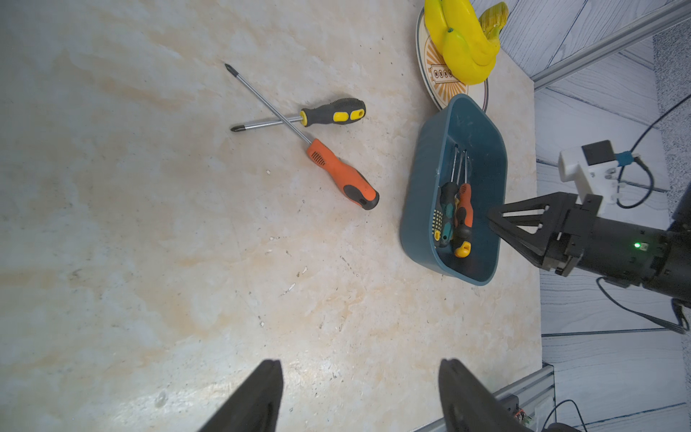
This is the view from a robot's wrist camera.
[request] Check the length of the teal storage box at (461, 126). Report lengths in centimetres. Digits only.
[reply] 24.7
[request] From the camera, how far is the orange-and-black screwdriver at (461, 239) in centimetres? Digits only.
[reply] 36.5
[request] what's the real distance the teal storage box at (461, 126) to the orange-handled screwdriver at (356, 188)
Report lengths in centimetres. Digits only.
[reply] 24.2
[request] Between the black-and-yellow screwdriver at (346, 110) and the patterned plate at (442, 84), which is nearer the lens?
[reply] black-and-yellow screwdriver
